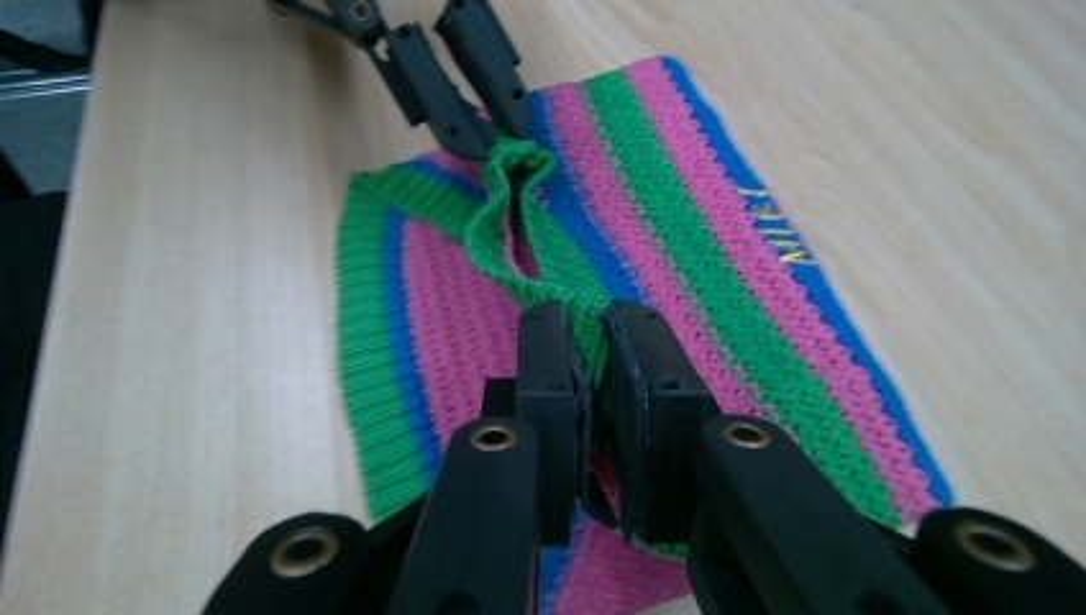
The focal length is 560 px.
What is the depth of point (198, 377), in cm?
16.9
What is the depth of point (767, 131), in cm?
23.3
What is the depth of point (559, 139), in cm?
21.7
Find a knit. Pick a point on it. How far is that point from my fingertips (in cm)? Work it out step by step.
Where the fingertips would meet: at (586, 339), depth ≈ 11.2 cm
Knit: at (644, 221), depth ≈ 19.7 cm
Forward = object depth − fingertip depth = 19.7 − 11.2 = 8.5 cm
Right of the fingertips ≈ 2.7 cm
Down from the fingertips ≈ -3.7 cm
Total distance = √(forward² + right² + down²) = √(8.5² + 2.7² + (-3.7)²) = 9.7 cm
